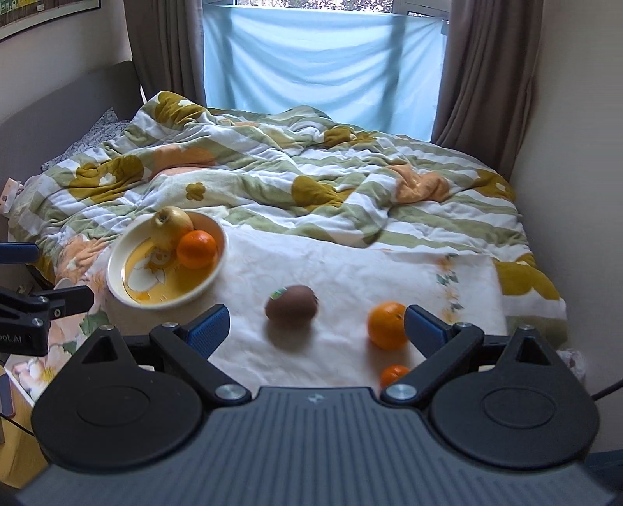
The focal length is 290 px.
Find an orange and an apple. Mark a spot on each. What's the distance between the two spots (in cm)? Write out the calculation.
Orange: at (195, 250), depth ≈ 36.9 cm
Apple: at (171, 224), depth ≈ 38.4 cm
Offset in the image plane ≈ 5.9 cm
Depth offset = 38.4 - 36.9 = 1.5 cm
Straight-line distance = √(offset in the image plane² + depth offset²) = √(5.9² + 1.5²) = 6.1 cm
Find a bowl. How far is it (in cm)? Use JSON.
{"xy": [137, 232], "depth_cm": 41.4}
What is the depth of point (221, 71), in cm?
140.5
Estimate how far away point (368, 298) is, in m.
0.376
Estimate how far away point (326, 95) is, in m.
1.400
